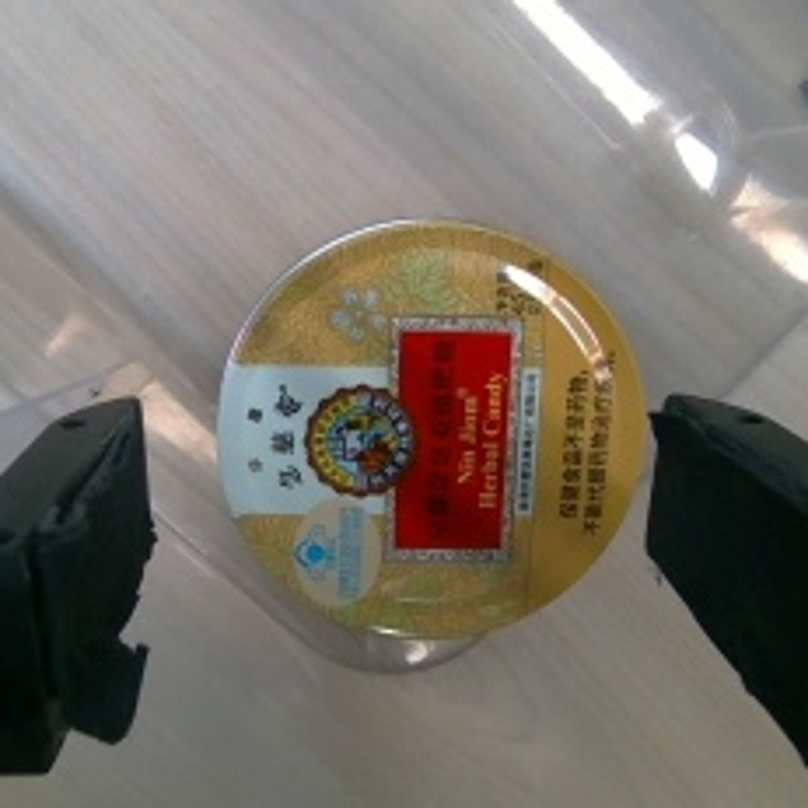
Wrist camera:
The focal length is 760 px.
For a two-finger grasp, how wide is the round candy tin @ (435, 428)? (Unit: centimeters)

6.8 cm

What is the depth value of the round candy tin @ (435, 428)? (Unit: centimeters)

12.3 cm

